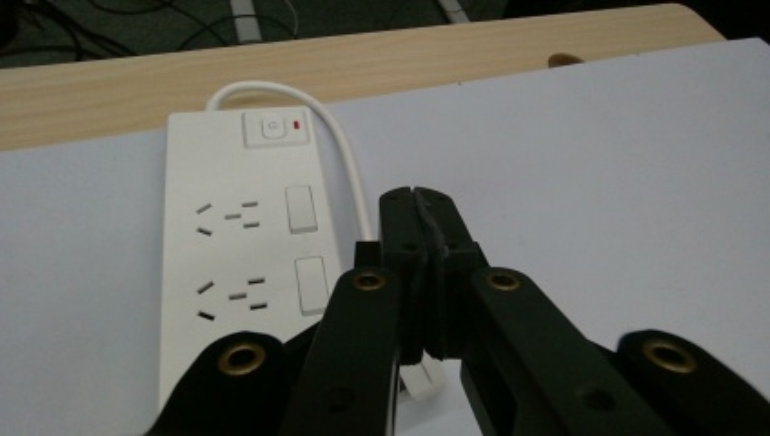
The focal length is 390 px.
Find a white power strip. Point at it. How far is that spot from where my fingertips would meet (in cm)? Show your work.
Where the fingertips would meet: at (420, 240), depth: about 11.2 cm
White power strip: at (253, 269), depth: about 19.7 cm
Ahead = object depth - fingertip depth = 19.7 - 11.2 = 8.5 cm
Right of the fingertips: about -7.6 cm
Down from the fingertips: about 2.0 cm
Total distance = sqrt(ahead^2 + right^2 + down^2) = sqrt(8.5^2 + (-7.6)^2 + 2.0^2) = 11.6 cm
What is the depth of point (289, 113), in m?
0.250
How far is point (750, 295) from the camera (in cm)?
26.6
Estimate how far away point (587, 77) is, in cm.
36.0
